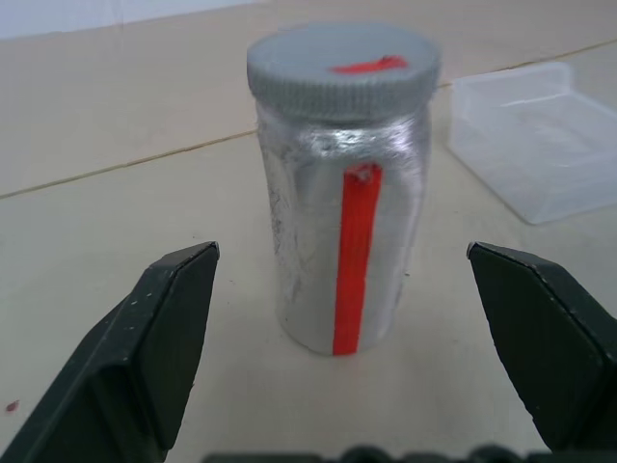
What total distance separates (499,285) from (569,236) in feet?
0.398

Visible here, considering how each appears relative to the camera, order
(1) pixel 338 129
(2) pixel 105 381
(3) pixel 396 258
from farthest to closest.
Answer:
1. (3) pixel 396 258
2. (1) pixel 338 129
3. (2) pixel 105 381

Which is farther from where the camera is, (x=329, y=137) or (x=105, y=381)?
(x=329, y=137)

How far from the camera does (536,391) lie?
0.074 meters

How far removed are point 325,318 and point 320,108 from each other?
0.071 meters

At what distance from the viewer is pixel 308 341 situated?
0.135 metres

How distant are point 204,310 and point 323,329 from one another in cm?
5.2

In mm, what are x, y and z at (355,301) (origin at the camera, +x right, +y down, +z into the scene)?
(15, 22, 121)

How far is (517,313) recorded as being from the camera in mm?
82

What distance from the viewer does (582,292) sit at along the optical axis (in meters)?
0.069

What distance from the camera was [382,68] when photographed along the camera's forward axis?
0.080m

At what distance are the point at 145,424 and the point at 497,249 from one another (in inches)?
3.33

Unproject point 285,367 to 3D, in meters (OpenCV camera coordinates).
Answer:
(-0.008, 0.047, 0.132)

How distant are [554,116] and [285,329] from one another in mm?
238

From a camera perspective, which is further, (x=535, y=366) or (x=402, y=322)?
(x=402, y=322)

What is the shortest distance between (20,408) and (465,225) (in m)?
0.194

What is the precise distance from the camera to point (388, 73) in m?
0.079

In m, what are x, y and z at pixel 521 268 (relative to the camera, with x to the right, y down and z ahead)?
(0.044, 0.008, 0.079)

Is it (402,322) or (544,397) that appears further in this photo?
(402,322)

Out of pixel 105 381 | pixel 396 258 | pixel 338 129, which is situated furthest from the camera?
pixel 396 258

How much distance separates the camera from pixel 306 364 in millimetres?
133

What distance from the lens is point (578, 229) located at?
183 mm

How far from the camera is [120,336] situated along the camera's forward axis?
0.201 ft
